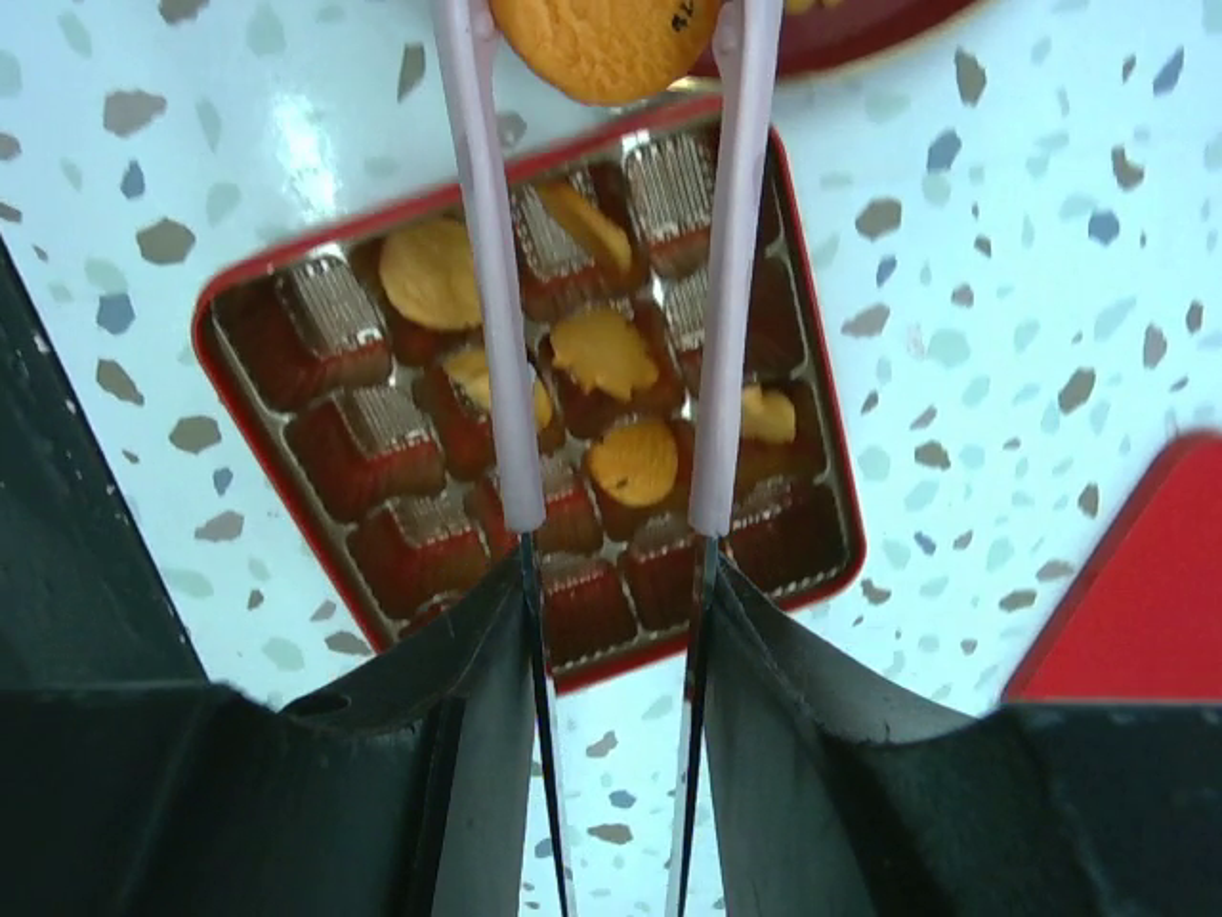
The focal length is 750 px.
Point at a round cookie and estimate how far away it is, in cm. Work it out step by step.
Position in the image: (608, 52)
Edges: (518, 52), (701, 52)
Apparent span = 701 - 518 = 183 px
Physical span: about 3.3 cm
Distance from the camera = focal length * physical span / apparent span = 750 * 3.3 / 183 = 13.5 cm
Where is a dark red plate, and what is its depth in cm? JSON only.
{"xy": [821, 39], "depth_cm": 25.4}
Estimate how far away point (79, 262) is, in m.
0.253
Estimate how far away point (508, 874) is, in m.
0.104
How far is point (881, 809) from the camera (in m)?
0.049
